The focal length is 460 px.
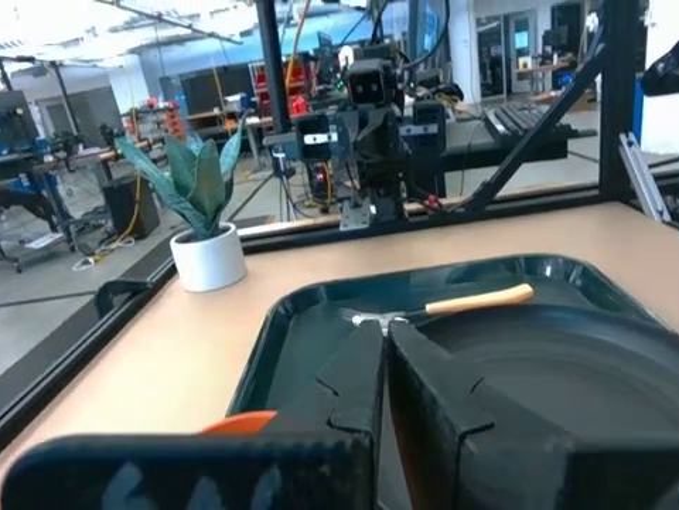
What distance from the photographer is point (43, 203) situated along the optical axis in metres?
3.870

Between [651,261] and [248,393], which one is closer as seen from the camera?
[248,393]

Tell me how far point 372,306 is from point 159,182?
1.113ft

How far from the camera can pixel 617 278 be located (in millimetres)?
509

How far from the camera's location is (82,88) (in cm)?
444.3

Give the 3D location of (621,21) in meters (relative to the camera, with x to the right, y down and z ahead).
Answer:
(0.432, -0.356, 0.694)

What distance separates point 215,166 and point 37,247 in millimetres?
3930

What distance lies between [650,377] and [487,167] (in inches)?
33.28

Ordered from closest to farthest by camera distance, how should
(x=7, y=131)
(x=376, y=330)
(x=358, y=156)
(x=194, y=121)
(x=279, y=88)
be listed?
(x=376, y=330) → (x=358, y=156) → (x=279, y=88) → (x=7, y=131) → (x=194, y=121)

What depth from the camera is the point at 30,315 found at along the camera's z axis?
2.792 m

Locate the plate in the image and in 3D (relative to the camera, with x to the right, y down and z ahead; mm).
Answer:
(623,353), at (212, 73, 337)

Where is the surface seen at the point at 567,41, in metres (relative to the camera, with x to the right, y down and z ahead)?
(2.012, -1.875, 4.001)

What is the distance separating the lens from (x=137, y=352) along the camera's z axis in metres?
0.534

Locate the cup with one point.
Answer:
[239,421]

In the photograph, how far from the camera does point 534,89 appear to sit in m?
4.164

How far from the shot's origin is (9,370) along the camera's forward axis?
85.68 inches

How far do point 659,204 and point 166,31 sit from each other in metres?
4.783

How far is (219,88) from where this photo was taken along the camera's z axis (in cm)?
453.5

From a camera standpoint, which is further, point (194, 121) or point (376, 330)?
point (194, 121)
